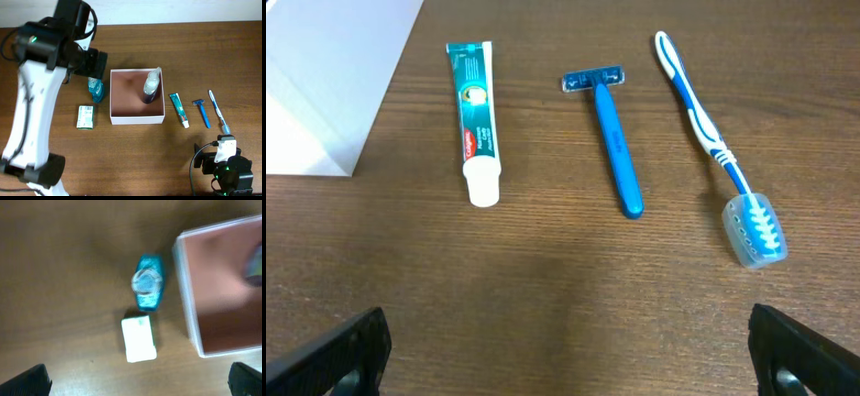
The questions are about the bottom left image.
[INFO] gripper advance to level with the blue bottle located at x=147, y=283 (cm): 13.2
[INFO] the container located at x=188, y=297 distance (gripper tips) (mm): 216
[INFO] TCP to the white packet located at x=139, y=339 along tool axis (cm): 23.4
